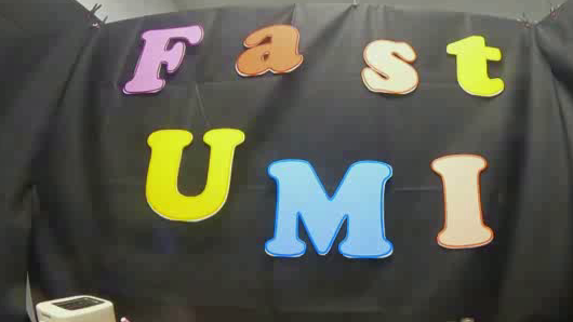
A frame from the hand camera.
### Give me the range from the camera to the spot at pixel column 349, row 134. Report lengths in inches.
39.9 inches

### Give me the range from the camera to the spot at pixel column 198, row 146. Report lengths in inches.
42.3 inches

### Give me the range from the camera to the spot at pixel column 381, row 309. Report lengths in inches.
33.1 inches

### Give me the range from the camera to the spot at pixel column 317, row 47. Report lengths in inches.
45.5 inches

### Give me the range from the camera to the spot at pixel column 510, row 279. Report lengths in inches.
30.4 inches

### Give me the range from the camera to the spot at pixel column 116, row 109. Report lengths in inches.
45.3 inches

